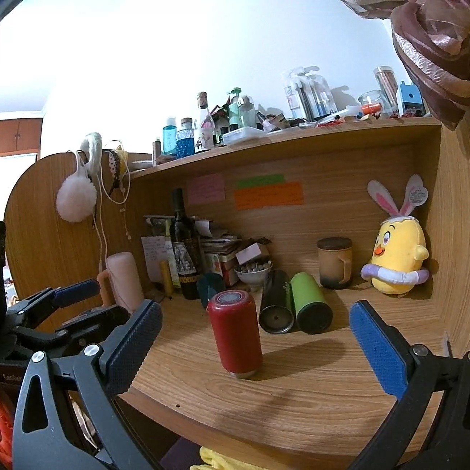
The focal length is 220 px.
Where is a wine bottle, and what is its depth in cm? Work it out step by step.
Location: (183, 232)
Endpoints: (175, 188), (196, 298)
Size in the image = sqrt((196 - 175)**2 + (298 - 188)**2) = 112 px
Actual size ~ 29.6 cm
Distance from the camera = focal length * actual size / size in the image = 220 * 29.6 / 112 = 58.1 cm
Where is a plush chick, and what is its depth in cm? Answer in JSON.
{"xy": [400, 248], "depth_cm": 39.0}
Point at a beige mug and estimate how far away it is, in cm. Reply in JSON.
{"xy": [334, 250], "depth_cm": 50.9}
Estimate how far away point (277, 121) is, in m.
0.354
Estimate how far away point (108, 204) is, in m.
0.521
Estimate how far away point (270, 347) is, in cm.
35.4
